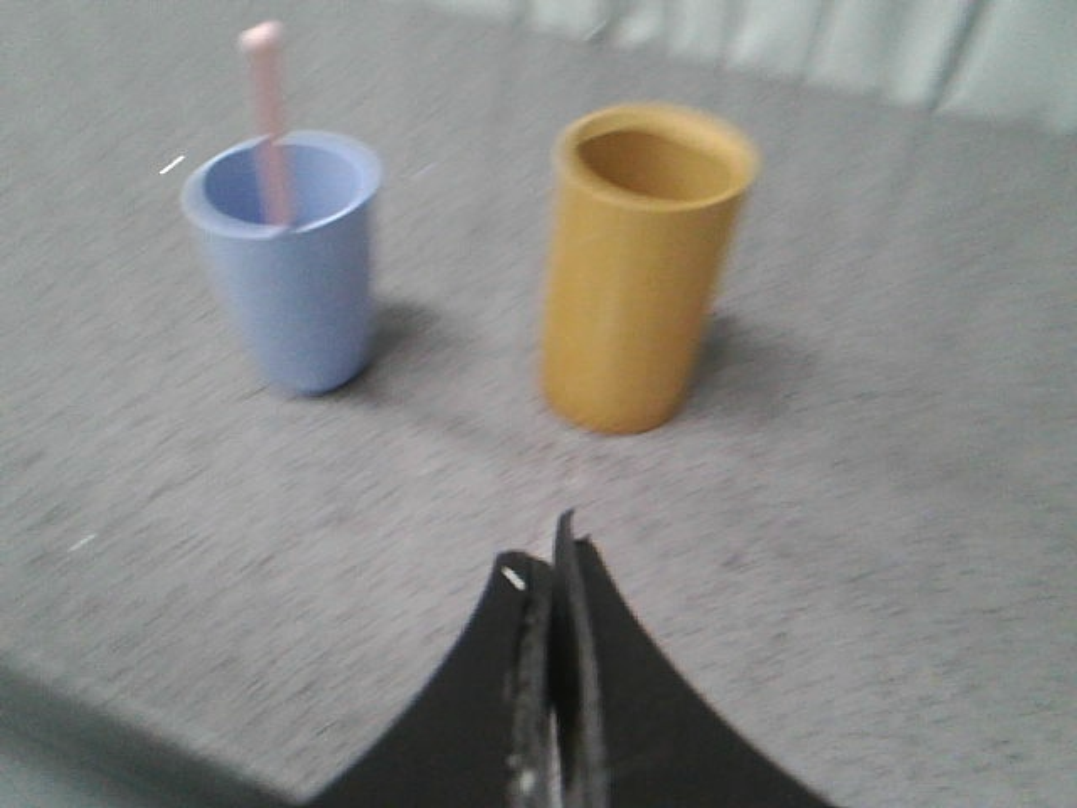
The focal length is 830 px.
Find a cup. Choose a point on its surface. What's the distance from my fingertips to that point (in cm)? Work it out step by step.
Where the fingertips would meet: pixel (554, 612), depth ~ 11.7 cm
Cup: pixel (293, 285), depth ~ 36.0 cm
Forward = object depth - fingertip depth = 36.0 - 11.7 = 24.3 cm
Right of the fingertips ~ -10.7 cm
Down from the fingertips ~ -7.5 cm
Distance = sqrt(forward**2 + right**2 + down**2) = sqrt(24.3**2 + (-10.7)**2 + (-7.5)**2) = 27.6 cm
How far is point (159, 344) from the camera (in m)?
0.45
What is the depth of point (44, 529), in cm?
36.0
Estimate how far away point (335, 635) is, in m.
0.33
